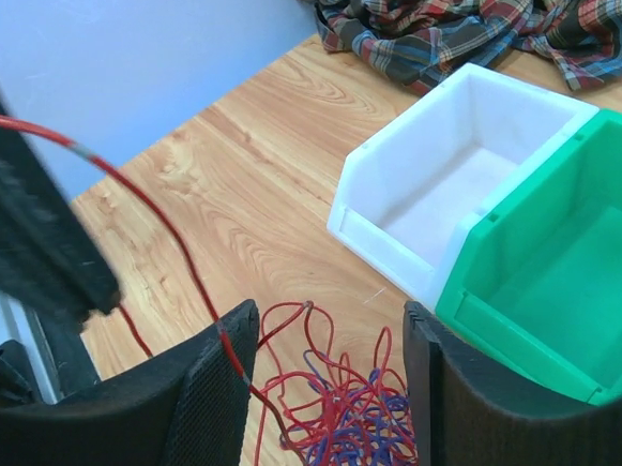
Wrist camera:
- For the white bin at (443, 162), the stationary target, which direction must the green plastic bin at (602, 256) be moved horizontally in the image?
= left
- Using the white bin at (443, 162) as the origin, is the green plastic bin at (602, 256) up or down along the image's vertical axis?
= down
